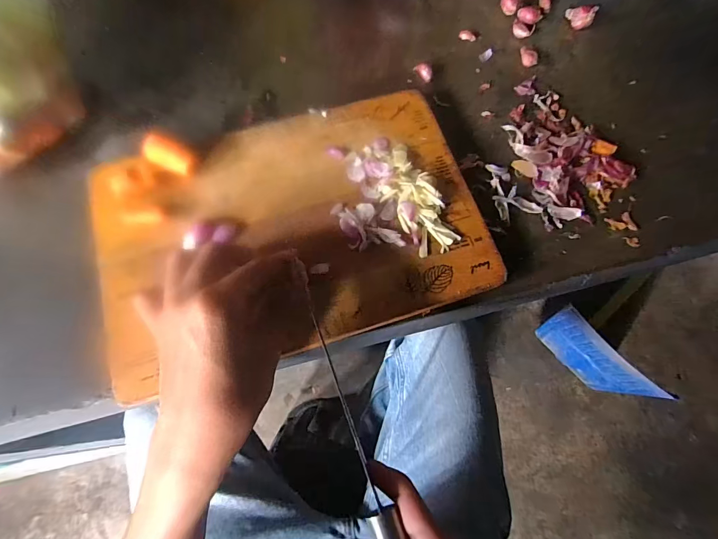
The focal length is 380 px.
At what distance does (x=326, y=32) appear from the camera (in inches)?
15.67

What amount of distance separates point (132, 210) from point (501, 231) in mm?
296

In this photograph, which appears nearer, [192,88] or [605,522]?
[192,88]

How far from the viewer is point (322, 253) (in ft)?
0.954

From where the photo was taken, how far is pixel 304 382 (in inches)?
40.64

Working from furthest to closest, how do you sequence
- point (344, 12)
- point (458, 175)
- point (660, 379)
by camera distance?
1. point (660, 379)
2. point (344, 12)
3. point (458, 175)

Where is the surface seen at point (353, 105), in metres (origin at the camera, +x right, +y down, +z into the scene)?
(-0.005, -0.149, 0.342)

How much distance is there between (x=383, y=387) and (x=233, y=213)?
442mm

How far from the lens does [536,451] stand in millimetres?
995

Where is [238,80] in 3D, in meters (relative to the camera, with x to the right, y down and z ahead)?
(-0.116, -0.182, 0.363)

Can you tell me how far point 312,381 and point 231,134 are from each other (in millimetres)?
826

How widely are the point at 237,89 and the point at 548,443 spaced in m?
1.089

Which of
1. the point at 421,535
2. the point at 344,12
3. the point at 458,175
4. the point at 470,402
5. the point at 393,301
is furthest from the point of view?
the point at 470,402

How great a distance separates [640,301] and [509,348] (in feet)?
1.397

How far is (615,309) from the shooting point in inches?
41.66

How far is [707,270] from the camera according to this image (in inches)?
43.36

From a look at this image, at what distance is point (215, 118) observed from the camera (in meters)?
0.337

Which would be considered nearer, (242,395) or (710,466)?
(242,395)

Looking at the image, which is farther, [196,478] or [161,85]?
[161,85]

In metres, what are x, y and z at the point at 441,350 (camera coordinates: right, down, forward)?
(0.119, 0.117, 0.543)

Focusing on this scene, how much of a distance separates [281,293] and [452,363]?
35.3 cm

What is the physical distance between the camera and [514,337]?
1065 millimetres

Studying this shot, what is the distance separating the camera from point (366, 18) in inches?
16.08
